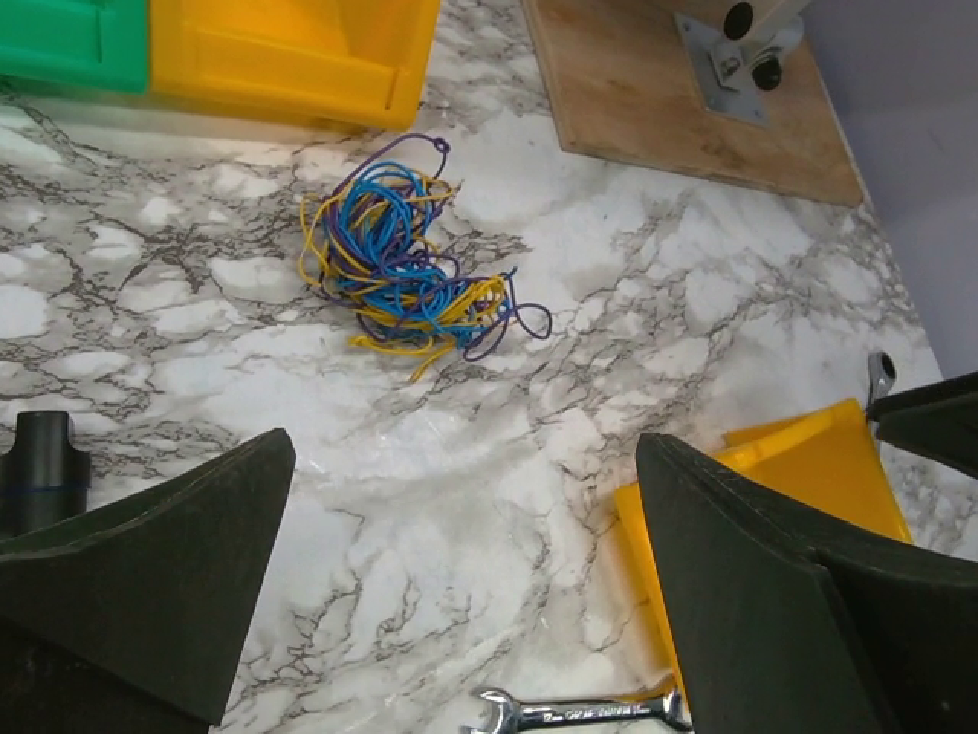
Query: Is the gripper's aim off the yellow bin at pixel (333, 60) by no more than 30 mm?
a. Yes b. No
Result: b. No
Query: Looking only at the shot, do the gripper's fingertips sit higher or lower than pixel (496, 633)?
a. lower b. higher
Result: b. higher
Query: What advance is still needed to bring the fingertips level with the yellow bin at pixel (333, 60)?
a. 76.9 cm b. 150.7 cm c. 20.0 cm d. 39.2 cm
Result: c. 20.0 cm
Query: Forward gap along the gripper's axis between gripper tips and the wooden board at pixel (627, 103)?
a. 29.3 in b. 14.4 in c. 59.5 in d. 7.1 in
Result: b. 14.4 in
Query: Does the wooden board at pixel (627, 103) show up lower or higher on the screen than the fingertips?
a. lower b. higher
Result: b. higher
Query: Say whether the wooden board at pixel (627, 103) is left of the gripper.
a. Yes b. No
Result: b. No
